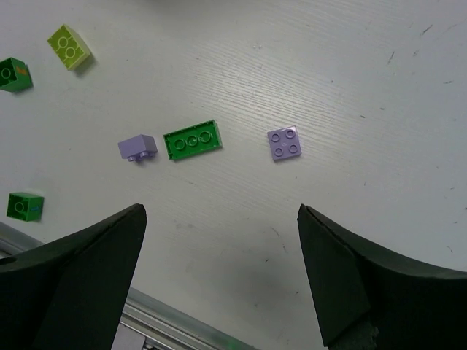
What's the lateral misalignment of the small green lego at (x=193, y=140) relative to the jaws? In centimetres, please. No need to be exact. 4 centimetres to the left
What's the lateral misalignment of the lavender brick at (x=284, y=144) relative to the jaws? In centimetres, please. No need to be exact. 6 centimetres to the right
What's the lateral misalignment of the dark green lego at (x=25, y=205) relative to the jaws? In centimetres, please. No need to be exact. 26 centimetres to the left
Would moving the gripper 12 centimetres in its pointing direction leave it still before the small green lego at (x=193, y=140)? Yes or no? yes
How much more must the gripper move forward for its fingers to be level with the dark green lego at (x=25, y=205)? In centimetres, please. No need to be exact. 12 centimetres
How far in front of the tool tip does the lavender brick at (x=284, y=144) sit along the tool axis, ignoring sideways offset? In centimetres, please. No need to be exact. 14 centimetres
